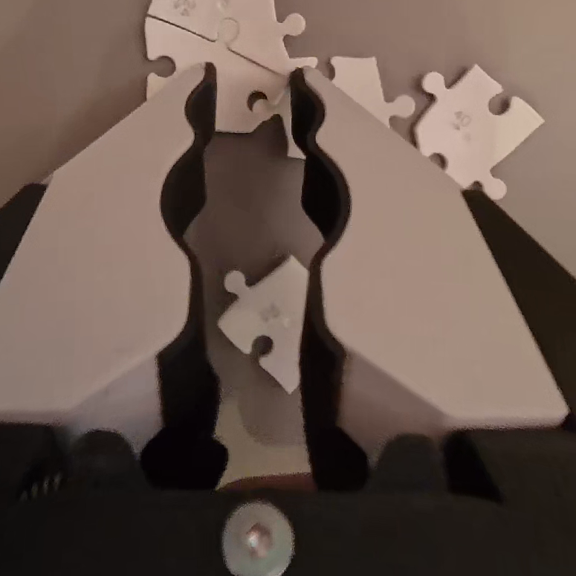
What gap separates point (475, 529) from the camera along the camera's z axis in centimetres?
5.9

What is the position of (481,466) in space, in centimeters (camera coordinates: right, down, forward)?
(1.9, 1.6, 6.7)

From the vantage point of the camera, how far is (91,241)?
0.08m

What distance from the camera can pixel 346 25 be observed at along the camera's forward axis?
0.474 feet

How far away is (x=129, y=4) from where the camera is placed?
140 mm

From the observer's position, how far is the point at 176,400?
0.261 ft

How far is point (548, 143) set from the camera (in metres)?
0.16

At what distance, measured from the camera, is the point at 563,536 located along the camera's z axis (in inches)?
2.48

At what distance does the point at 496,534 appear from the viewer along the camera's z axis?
0.06 m

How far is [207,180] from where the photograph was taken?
0.15m
